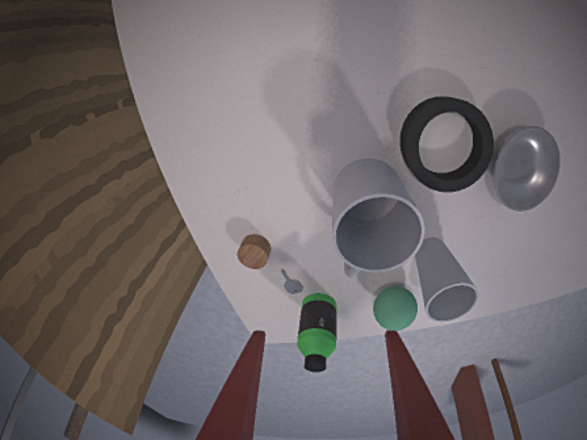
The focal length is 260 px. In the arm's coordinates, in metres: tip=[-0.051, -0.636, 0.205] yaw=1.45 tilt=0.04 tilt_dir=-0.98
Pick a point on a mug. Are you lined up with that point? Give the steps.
Mug: pixel (373, 221)
Where the gripper would land: (330, 186)
Error right in the picture ≈ 0.053 m
Error up in the picture ≈ -0.041 m
Picture right, in the arm's axes = (cos(yaw), sin(yaw)) = (cos(1.45), sin(1.45)) = (0.121, 0.993)
Picture up, in the arm's axes = (-sin(yaw), cos(yaw)) = (-0.993, 0.121)
Move = error right × picture right + error up × picture up = 0.053 × (0.121, 0.993) + (-0.041) × (-0.993, 0.121) = (0.047, 0.048) m
New position = tip + move = (-0.051, -0.636) + (0.047, 0.048) = (-0.004, -0.588) m
Length of the move = √(0.047² + 0.048²) = 0.067 m
Lined up (within 0.02 m)? 0.067 ≥ 0.02, so no
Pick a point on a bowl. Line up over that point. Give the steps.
Bowl: pixel (525, 168)
Where the gripper would land: (330, 186)
Error right in the picture ≈ 0.254 m
Error up in the picture ≈ 0.050 m
Picture right, in the arm's axes = (cos(yaw), sin(yaw)) = (cos(1.45), sin(1.45)) = (0.121, 0.993)
Picture up, in the arm's axes = (-sin(yaw), cos(yaw)) = (-0.993, 0.121)
Move = error right × picture right + error up × picture up = 0.254 × (0.121, 0.993) + 0.050 × (-0.993, 0.121) = (-0.019, 0.258) m
New position = tip + move = (-0.051, -0.636) + (-0.019, 0.258) = (-0.070, -0.378) m
Length of the move = √((-0.019)² + 0.258²) = 0.259 m
Lined up to begin with (within 0.02 m)? 0.259 ≥ 0.02, so no
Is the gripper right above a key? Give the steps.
Key: pixel (292, 284)
Where the gripper would land: (330, 186)
Error right in the picture ≈ -0.056 m
Error up in the picture ≈ -0.154 m
Picture right, in the arm's axes = (cos(yaw), sin(yaw)) = (cos(1.45), sin(1.45)) = (0.121, 0.993)
Picture up, in the arm's axes = (-sin(yaw), cos(yaw)) = (-0.993, 0.121)
Move = error right × picture right + error up × picture up = -0.056 × (0.121, 0.993) + (-0.154) × (-0.993, 0.121) = (0.146, -0.074) m
New position = tip + move = (-0.051, -0.636) + (0.146, -0.074) = (0.095, -0.710) m
Length of the move = √(0.146² + (-0.074)²) = 0.164 m
Lined up (within 0.02 m)? 0.164 ≥ 0.02, so no
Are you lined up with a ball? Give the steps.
Ball: pixel (395, 308)
Where the gripper would land: (330, 186)
Error right in the picture ≈ 0.091 m
Error up in the picture ≈ -0.146 m
Picture right, in the arm's axes = (cos(yaw), sin(yaw)) = (cos(1.45), sin(1.45)) = (0.121, 0.993)
Picture up, in the arm's axes = (-sin(yaw), cos(yaw)) = (-0.993, 0.121)
Move = error right × picture right + error up × picture up = 0.091 × (0.121, 0.993) + (-0.146) × (-0.993, 0.121) = (0.156, 0.073) m
New position = tip + move = (-0.051, -0.636) + (0.156, 0.073) = (0.105, -0.563) m
Length of the move = √(0.156² + 0.073²) = 0.172 m
Lined up (within 0.02 m)? 0.172 ≥ 0.02, so no
